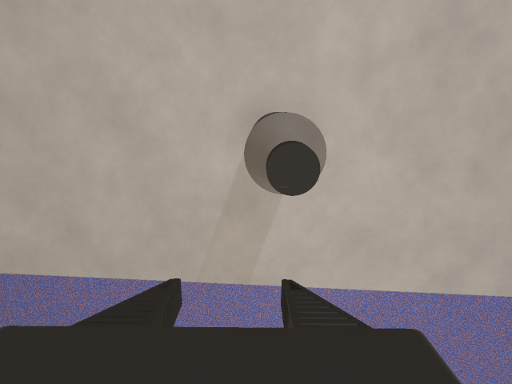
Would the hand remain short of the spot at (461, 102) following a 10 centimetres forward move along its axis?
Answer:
Yes.
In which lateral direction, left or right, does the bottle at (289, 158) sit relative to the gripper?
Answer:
Right.
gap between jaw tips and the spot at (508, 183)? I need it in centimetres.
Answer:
39.8 centimetres.
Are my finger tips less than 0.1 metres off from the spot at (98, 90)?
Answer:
No.
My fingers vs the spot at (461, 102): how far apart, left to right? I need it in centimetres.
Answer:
Right by 24.4 centimetres.
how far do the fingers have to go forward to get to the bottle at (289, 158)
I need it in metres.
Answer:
0.051 metres.
